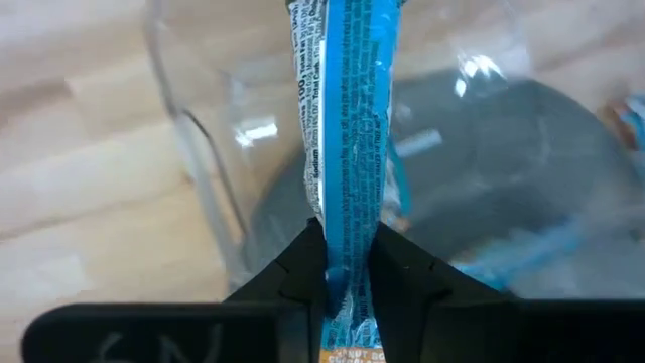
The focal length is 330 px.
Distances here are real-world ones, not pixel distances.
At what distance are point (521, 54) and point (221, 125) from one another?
0.787 feet

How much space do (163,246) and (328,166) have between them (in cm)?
18.7

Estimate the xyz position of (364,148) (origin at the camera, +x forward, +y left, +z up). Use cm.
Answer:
(8.1, -1.1, 0.8)

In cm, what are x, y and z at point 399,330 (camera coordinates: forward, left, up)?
(7.5, -1.8, -3.4)

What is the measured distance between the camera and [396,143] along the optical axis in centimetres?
24.7

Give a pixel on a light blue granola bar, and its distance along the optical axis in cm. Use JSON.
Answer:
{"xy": [347, 131], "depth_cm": 8.0}

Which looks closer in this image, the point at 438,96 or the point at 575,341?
the point at 575,341

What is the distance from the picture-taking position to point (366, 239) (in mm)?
85

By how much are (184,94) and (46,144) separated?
9.1cm

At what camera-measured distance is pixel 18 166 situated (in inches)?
8.07

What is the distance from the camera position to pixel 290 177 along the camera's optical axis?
0.236m

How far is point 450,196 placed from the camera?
257 millimetres

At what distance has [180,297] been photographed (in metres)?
0.230

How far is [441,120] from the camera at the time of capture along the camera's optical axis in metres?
0.252

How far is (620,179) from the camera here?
0.281 m

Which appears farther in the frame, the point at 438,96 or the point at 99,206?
the point at 438,96

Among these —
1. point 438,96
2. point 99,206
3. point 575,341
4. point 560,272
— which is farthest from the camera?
point 560,272

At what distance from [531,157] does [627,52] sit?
5.08 inches
